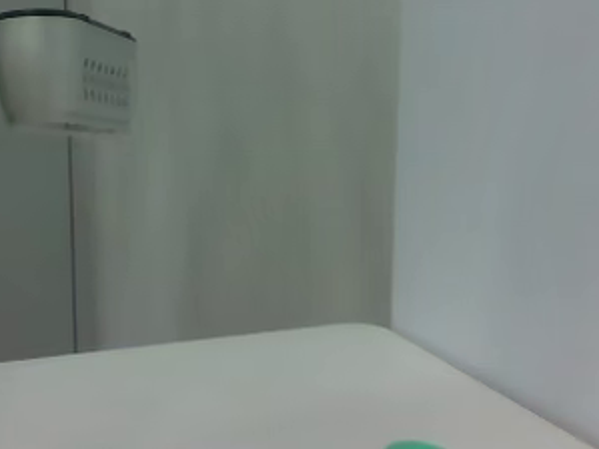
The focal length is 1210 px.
Query: the depth at the spot at column 441, row 115? In millimetres, please. Number only.
Result: 888
Query: the depth at the spot at column 447, row 399? In millimetres, please. Number only.
Result: 834
Query: the depth at the spot at column 417, row 353? In millimetres, please. Number only.
Result: 927
Query: the depth at the spot at column 345, row 255? In millimetres, please. Number only.
Result: 1139
Query: the depth at the spot at column 61, row 367? In millimetres, please. Number only.
Result: 864
Query: the depth at the spot at column 373, row 119? In millimetres, please. Number only.
Result: 1062
Query: Estimate the distance between the camera and the spot at column 243, row 57. In millimetres, please. Number only.
Result: 1285
